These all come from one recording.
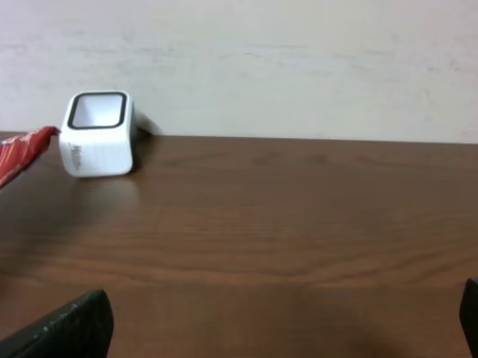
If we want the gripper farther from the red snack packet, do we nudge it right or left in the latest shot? right
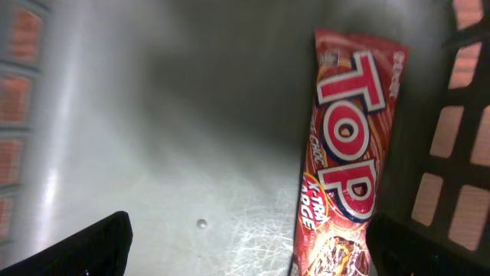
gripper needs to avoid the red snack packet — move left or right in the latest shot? left
